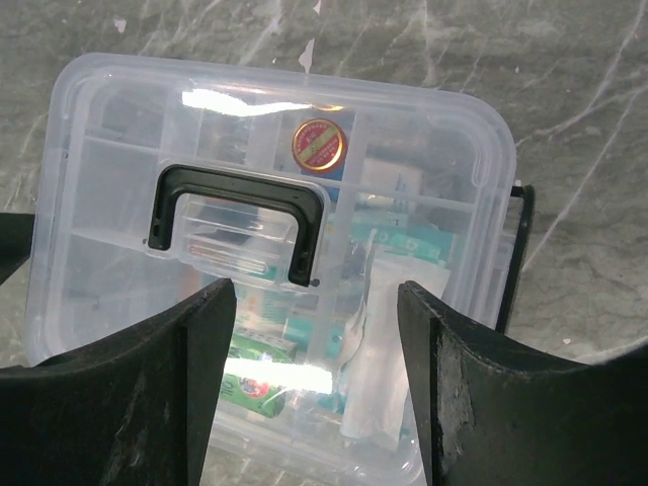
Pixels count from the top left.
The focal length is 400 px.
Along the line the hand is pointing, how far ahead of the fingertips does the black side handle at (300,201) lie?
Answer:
3.4 cm ahead.
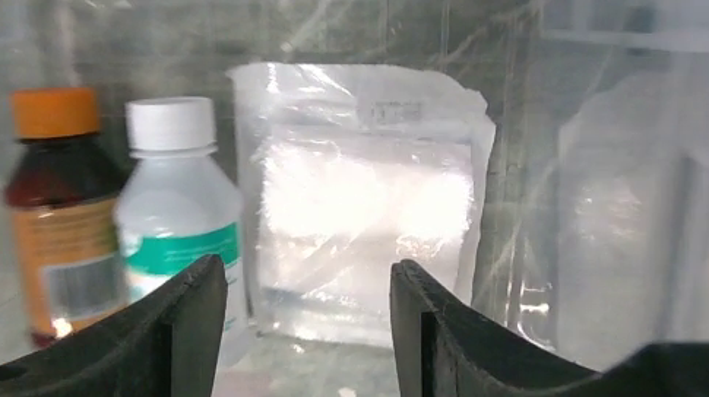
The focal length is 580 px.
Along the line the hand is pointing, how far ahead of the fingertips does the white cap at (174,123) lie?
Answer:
6.1 cm ahead.
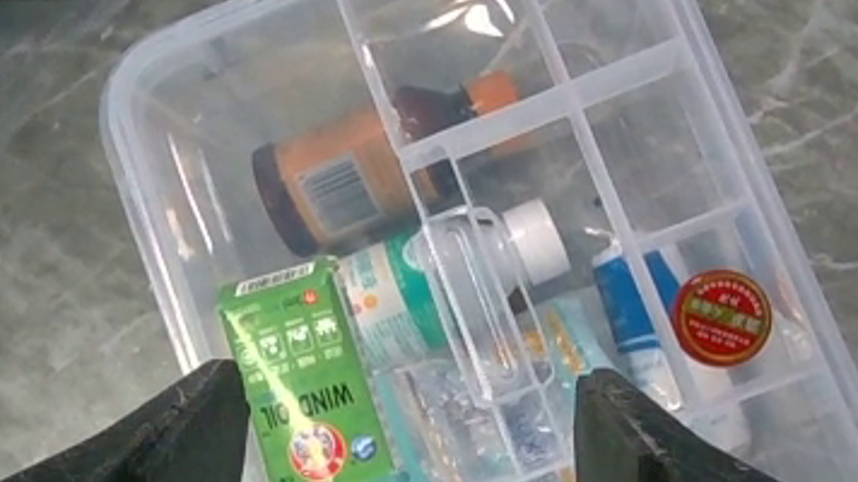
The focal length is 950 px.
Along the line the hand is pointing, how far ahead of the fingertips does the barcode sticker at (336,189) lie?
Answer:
14.8 cm ahead.
